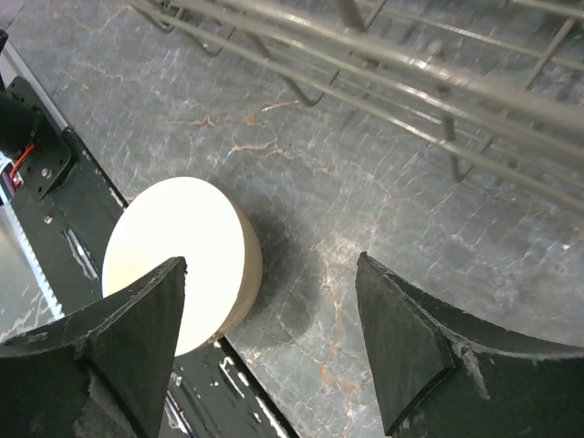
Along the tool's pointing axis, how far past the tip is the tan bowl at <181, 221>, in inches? 4 inches
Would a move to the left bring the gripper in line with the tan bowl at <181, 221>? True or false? true
